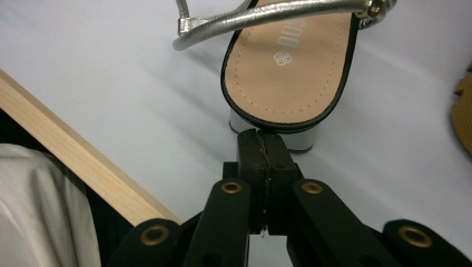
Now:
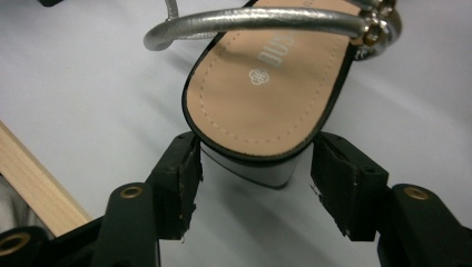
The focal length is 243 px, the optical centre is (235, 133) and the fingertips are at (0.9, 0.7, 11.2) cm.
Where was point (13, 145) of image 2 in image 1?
[48, 120]
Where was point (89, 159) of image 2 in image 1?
[115, 128]
